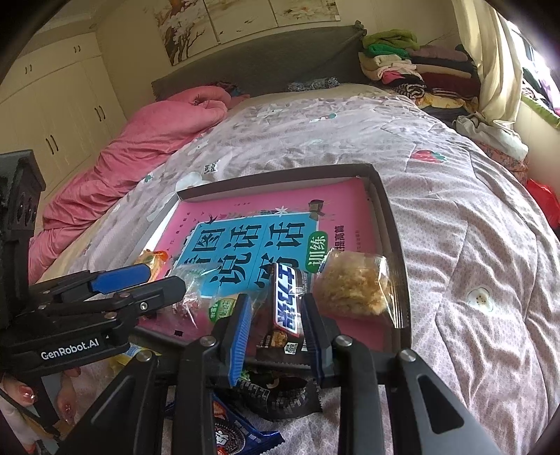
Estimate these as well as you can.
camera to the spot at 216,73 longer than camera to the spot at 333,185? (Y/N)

Y.

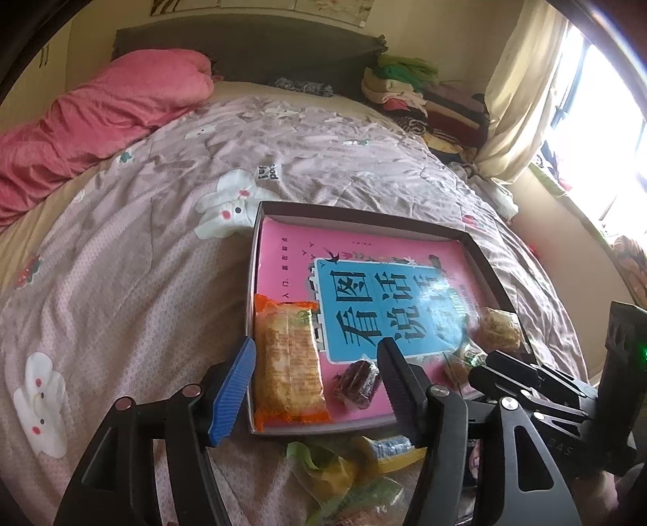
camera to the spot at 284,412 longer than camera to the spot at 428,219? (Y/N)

N.

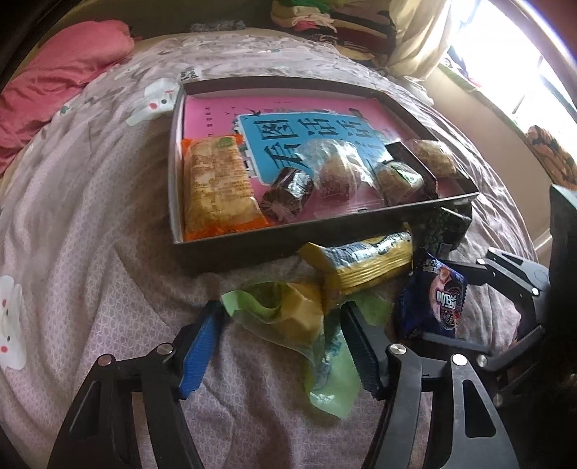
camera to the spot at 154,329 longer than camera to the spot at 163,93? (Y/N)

N.

